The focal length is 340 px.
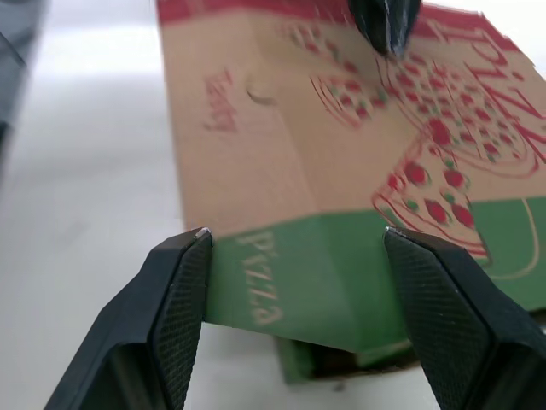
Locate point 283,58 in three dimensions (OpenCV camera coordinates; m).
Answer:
(0.005, -0.070, 0.157)

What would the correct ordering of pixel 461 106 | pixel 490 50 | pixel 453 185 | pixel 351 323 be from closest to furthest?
1. pixel 351 323
2. pixel 453 185
3. pixel 461 106
4. pixel 490 50

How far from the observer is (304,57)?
16.0 cm

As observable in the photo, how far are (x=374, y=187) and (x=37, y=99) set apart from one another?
9.01 inches

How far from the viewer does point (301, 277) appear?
9.8cm

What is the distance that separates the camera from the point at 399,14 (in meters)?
0.125

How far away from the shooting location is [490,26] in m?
0.236

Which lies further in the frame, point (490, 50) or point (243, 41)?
point (490, 50)

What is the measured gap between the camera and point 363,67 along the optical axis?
16.7cm

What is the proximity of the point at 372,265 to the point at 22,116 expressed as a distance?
9.28 inches

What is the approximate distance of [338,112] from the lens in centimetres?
14.6

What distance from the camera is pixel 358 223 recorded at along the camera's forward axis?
11.1 cm

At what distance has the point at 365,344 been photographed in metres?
0.090

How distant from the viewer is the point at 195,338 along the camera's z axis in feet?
0.269

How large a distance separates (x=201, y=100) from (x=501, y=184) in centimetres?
13.2

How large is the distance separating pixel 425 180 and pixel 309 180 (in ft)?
0.165

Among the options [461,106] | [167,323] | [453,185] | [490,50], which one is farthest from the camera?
[490,50]

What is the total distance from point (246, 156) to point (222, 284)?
0.048 m

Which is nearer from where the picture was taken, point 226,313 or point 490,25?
point 226,313

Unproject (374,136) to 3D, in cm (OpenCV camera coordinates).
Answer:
(4.3, -3.0, 14.2)

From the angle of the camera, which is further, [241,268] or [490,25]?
[490,25]

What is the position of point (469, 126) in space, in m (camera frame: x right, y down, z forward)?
(0.097, -0.039, 0.163)
